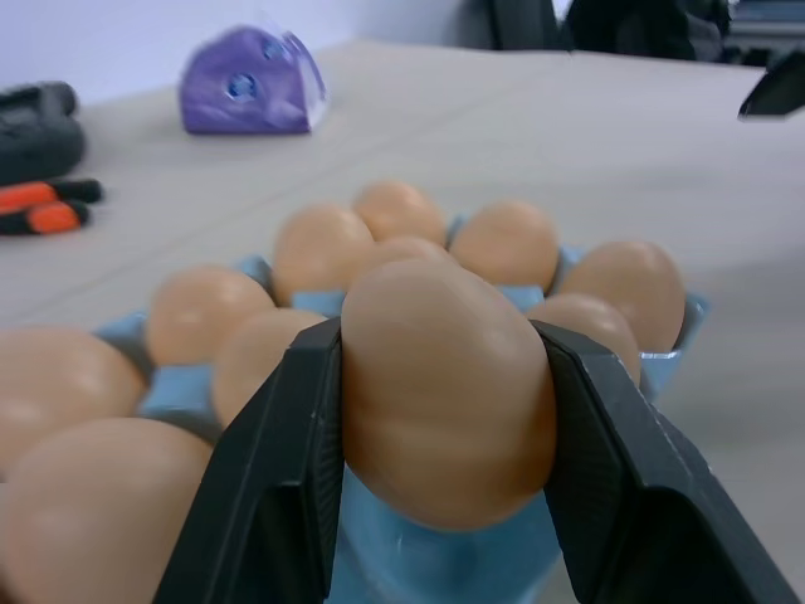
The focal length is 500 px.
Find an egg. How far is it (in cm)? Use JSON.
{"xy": [633, 276], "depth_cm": 14.9}
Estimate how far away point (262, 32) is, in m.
0.40
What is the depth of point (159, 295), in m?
0.14
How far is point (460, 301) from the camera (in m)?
0.08
